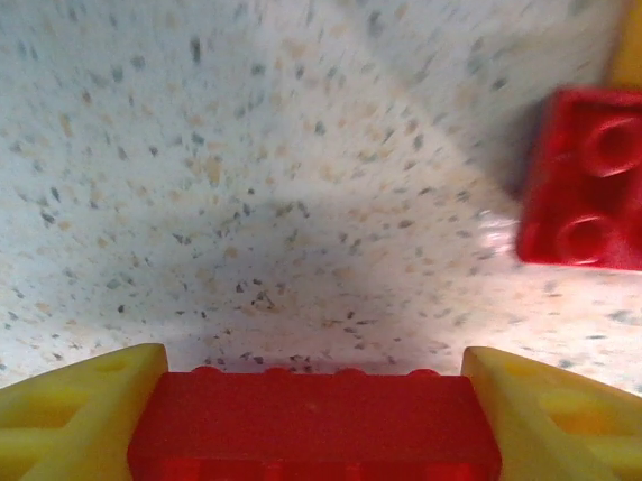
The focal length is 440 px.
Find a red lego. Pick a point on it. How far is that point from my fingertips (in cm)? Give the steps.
Where the fingertips would meet: at (313, 371), depth ≈ 9.3 cm
Red lego: at (595, 201), depth ≈ 7.4 cm
Ahead = object depth − fingertip depth = 7.4 − 9.3 = -1.9 cm
Right of the fingertips ≈ 4.8 cm
Down from the fingertips ≈ -3.6 cm
Total distance = √(ahead² + right² + down²) = √((-1.9)² + 4.8² + (-3.6)²) = 6.3 cm
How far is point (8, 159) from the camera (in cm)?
9.5
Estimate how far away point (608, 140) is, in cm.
7.0
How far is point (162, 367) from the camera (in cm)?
9.0
